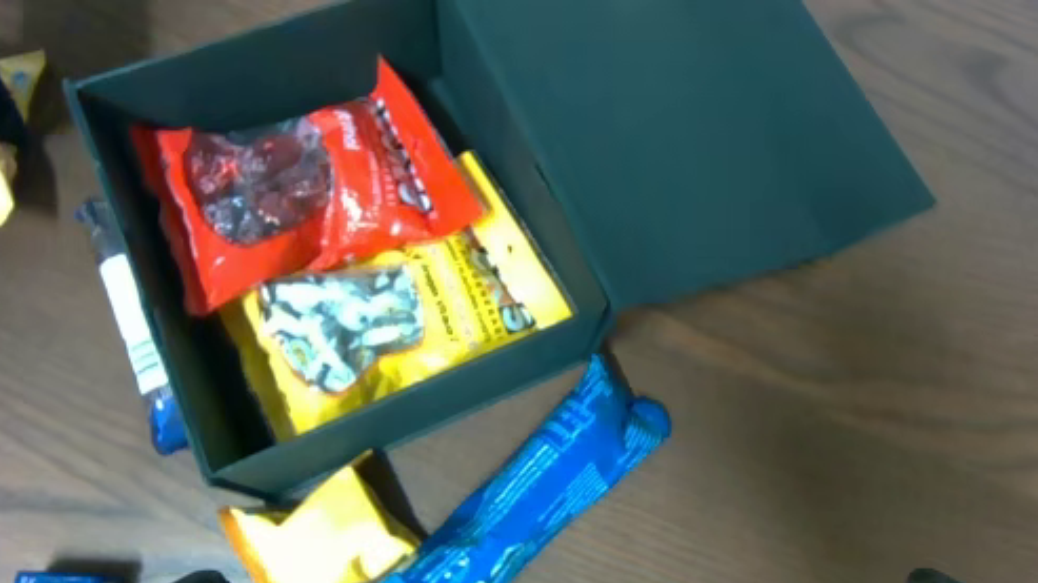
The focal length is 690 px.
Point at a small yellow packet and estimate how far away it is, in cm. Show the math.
Location: (321, 548)
Opposite edges: (248, 573), (378, 503)
Size in pixels = √((378 − 248)² + (573 − 503)²) = 148 px
Actual size ≈ 6.6 cm
Distance from the camera = focal length × actual size / size in pixels = 690 × 6.6 / 148 = 30.8 cm
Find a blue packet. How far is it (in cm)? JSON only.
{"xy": [601, 432], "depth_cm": 31.6}
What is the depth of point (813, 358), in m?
0.384
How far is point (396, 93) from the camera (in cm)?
34.6
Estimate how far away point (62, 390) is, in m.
0.344
